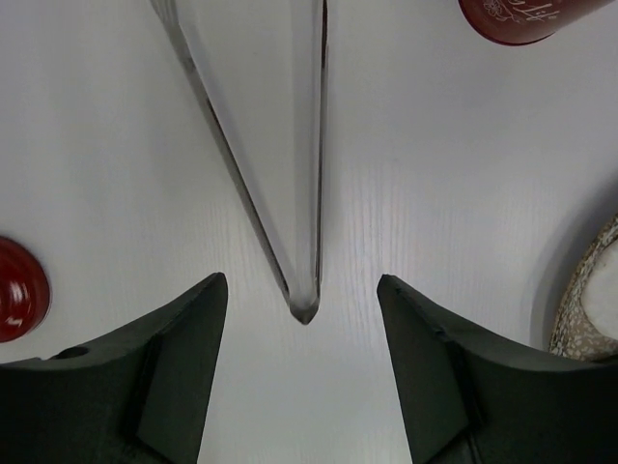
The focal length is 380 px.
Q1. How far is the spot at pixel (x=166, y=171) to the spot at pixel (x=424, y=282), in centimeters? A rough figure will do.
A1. About 21 cm.

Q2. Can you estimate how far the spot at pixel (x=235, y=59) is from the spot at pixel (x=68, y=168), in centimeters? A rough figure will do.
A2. About 15 cm.

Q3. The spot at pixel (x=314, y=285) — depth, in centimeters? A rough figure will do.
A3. About 29 cm.

